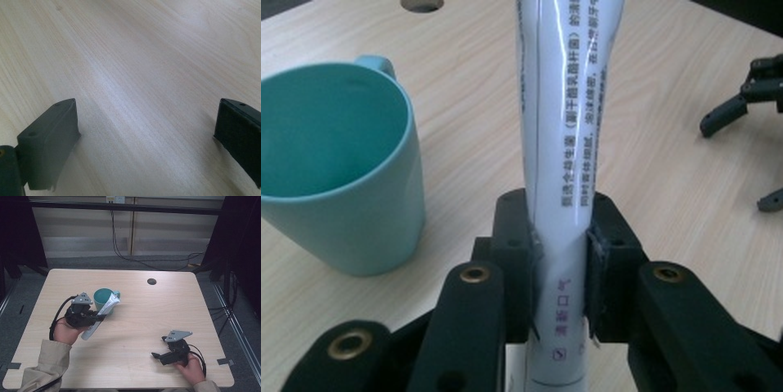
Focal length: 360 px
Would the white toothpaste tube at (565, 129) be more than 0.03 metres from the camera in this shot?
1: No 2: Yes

2

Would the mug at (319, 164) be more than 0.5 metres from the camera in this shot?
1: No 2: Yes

1

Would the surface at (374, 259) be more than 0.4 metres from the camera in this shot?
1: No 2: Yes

1

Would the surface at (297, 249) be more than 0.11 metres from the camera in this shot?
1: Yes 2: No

1

